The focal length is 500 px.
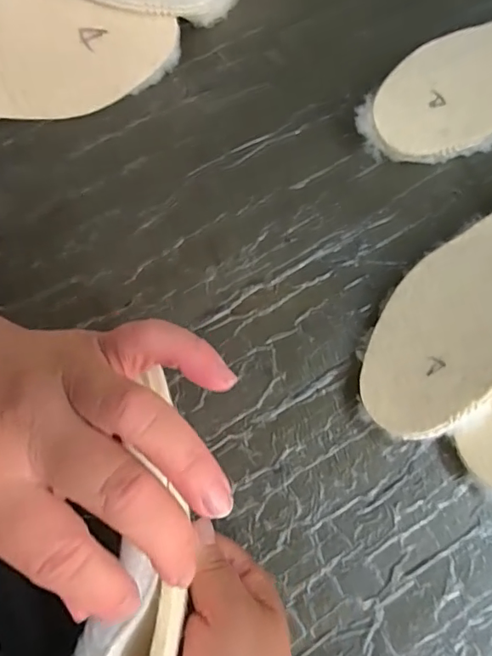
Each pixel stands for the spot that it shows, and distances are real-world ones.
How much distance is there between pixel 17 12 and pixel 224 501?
368 millimetres

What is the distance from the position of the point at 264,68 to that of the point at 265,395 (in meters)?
0.264

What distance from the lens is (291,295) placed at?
0.354 meters

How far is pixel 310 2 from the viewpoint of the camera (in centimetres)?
42.1

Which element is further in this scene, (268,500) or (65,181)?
(65,181)

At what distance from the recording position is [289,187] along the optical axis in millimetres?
377

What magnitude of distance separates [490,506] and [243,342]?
7.56 inches

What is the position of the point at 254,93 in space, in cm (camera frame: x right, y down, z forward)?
(0.8, -18.6, 39.9)

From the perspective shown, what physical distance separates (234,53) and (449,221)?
0.725ft

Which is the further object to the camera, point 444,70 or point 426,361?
point 444,70

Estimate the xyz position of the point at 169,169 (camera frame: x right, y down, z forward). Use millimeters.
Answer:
(-56, -119, 384)

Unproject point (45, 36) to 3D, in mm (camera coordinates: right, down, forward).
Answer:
(-139, -205, 368)

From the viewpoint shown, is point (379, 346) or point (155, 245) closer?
point (379, 346)

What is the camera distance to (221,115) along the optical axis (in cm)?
39.5

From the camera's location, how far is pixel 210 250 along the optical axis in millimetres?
364

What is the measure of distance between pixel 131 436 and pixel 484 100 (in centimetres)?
35.8

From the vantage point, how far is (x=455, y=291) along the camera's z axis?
31.2cm

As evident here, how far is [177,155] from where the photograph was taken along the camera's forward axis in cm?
38.7

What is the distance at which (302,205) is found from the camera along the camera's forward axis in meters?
0.374

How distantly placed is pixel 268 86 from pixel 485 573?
15.03 inches

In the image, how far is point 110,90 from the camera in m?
0.384
